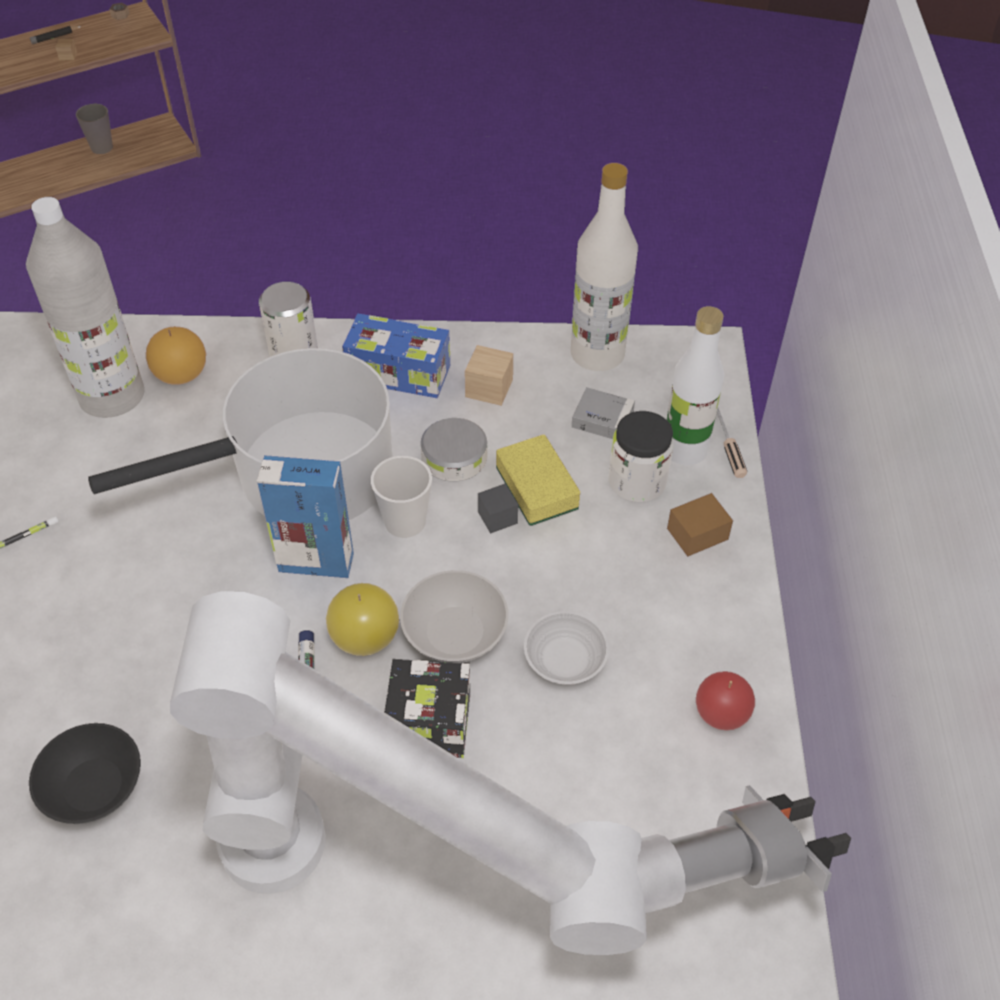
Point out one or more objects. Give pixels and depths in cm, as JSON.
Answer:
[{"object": "pot", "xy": [291, 422], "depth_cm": 159.9}, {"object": "bottle", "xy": [83, 314], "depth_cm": 147.0}]

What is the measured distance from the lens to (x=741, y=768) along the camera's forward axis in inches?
51.02

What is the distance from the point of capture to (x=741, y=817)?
1.11 meters

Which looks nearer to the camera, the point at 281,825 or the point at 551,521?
the point at 281,825

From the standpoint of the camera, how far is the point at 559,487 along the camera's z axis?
1491mm

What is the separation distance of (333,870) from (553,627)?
36.3 cm

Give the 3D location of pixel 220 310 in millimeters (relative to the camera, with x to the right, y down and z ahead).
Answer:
(-639, -433, 2777)

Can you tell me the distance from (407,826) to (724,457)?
63.5 centimetres

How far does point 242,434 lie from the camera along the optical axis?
1.54 m

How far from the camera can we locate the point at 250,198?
303.4cm

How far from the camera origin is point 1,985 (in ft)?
3.78

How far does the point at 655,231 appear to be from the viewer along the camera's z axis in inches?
116.64

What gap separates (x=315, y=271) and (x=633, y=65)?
1.20 metres

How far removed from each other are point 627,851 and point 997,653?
34.5 cm

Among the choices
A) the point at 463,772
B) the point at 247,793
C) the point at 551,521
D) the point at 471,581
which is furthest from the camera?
the point at 551,521

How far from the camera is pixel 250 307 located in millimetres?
2784

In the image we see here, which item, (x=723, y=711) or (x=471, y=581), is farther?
(x=471, y=581)

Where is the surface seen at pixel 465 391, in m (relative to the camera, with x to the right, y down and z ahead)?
(-0.046, -0.145, 1.624)
